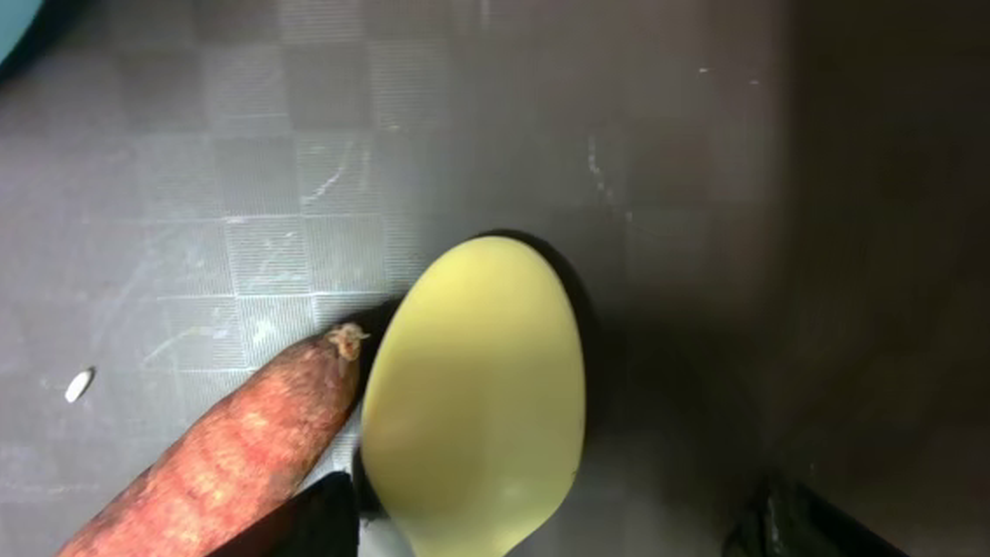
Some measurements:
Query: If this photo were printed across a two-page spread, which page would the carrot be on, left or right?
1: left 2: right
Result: 1
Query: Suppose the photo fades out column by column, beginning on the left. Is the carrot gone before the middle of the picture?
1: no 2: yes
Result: 2
